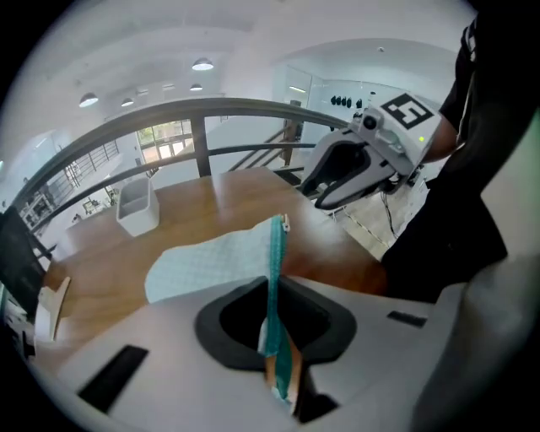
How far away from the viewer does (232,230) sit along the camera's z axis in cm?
27.0

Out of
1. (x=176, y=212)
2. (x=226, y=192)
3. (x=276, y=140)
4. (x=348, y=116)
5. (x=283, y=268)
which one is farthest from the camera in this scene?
(x=348, y=116)

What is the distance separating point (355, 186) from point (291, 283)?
116mm

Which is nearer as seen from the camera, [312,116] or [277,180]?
[277,180]

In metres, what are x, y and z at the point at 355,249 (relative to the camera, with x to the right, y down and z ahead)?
(0.194, 0.082, 0.250)

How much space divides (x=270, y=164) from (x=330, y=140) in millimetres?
2457

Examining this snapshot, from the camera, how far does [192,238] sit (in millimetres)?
244

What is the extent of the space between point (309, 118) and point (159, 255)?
898 millimetres

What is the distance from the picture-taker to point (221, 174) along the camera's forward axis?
1.540ft

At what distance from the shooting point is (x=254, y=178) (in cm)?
45.6

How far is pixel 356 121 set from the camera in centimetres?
12.9

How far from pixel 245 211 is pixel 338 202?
0.775 ft

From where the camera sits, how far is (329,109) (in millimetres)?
2739

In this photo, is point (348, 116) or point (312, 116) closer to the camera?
point (312, 116)

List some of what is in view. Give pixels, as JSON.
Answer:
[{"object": "pouch", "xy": [215, 262]}, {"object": "clip", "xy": [51, 307]}]

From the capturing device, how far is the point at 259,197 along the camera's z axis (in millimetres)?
369

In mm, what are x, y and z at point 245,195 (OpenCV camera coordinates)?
(-72, -54, 372)

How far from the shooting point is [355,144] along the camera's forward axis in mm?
131
